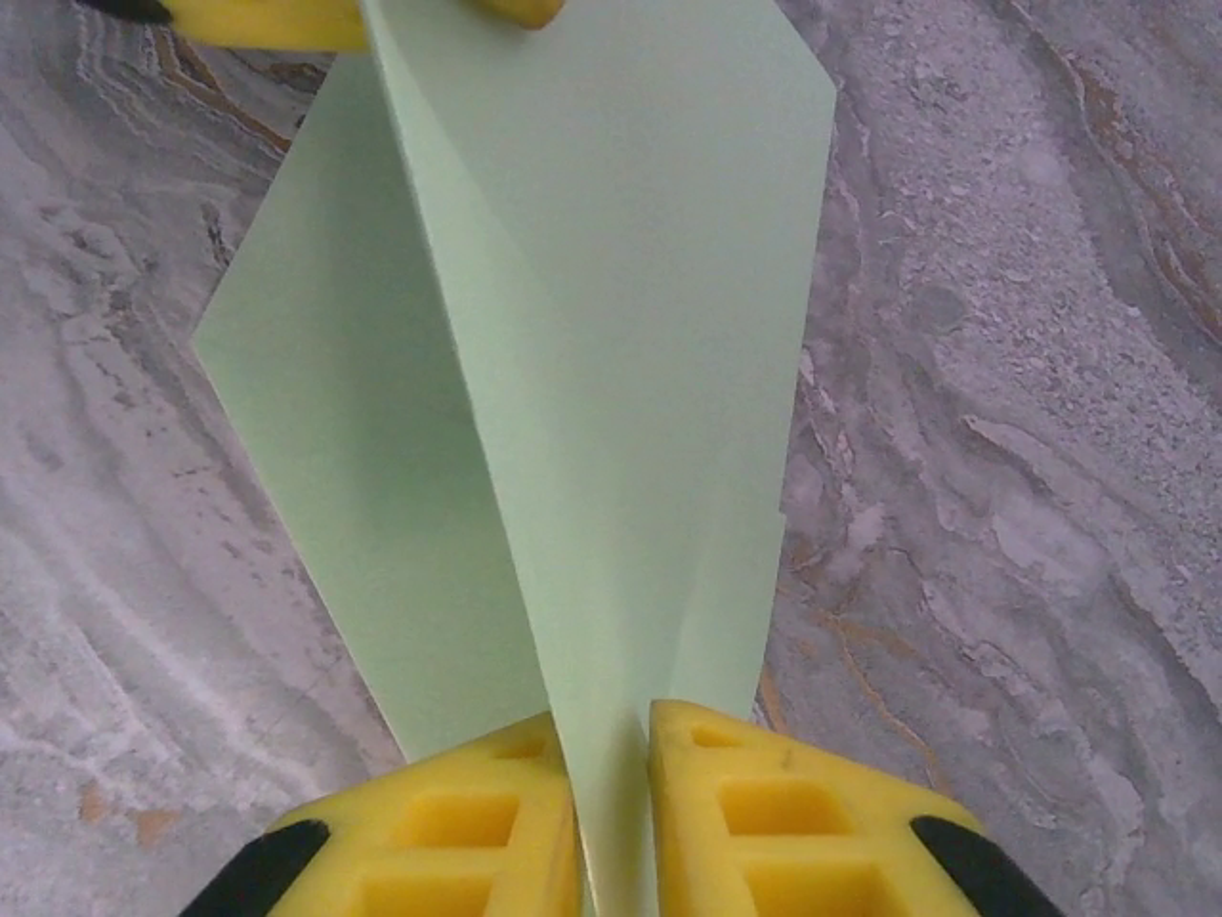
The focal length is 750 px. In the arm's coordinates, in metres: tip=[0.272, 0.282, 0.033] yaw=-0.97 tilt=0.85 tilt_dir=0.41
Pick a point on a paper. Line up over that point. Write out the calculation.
Paper: pixel (613, 170)
Spot straight below the gripper: (622, 741)
Offset right in the picture ~ 0.001 m
Offset up in the picture ~ 0.094 m
Picture right, in the arm's axes = (cos(yaw), sin(yaw)) = (cos(-0.97), sin(-0.97)) = (0.565, -0.825)
Picture up, in the arm's axes = (-sin(yaw), cos(yaw)) = (0.825, 0.565)
Move = offset right * picture right + offset up * picture up = 0.001 * (0.565, -0.825) + 0.094 * (0.825, 0.565) = (0.078, 0.052) m
Target = tip + move = (0.272, 0.282) + (0.078, 0.052) = (0.350, 0.334) m
Length of the move = sqrt(0.078**2 + 0.052**2) = 0.094 m
Lined up before the move (within 0.02 m)? 0.094 >= 0.02, so no
